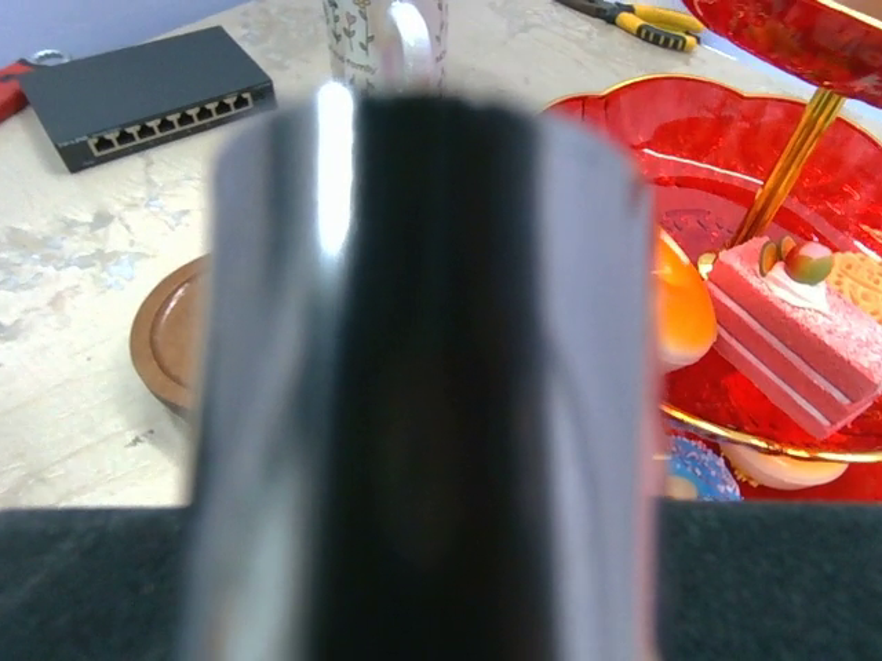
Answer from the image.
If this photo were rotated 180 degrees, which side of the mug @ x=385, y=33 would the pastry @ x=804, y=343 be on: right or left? Left.
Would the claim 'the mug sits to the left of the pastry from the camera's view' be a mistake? No.
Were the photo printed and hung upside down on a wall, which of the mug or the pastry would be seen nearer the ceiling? The pastry.
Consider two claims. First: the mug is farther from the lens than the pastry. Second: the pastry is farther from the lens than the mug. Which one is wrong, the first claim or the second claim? The second claim.
